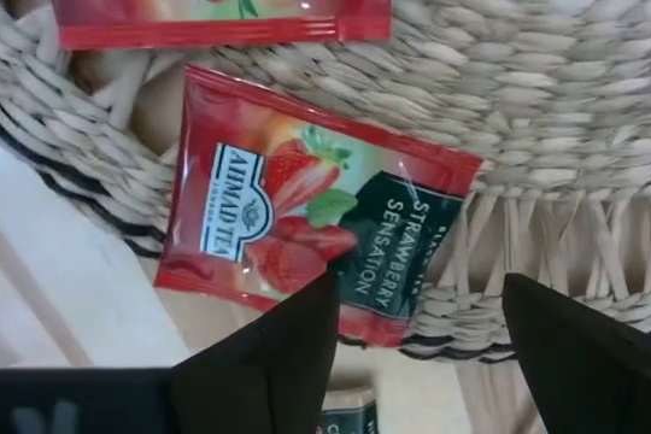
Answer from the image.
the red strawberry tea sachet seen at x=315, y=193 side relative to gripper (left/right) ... left
